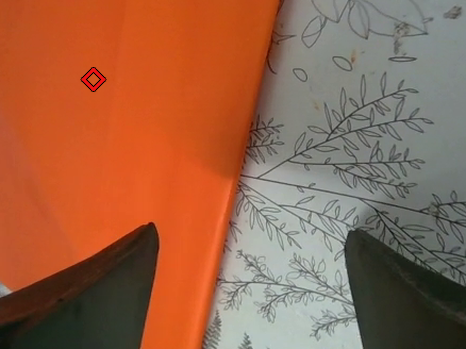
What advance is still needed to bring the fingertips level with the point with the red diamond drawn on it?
Approx. 87 mm.
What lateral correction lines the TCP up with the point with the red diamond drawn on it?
Left: 77 mm.
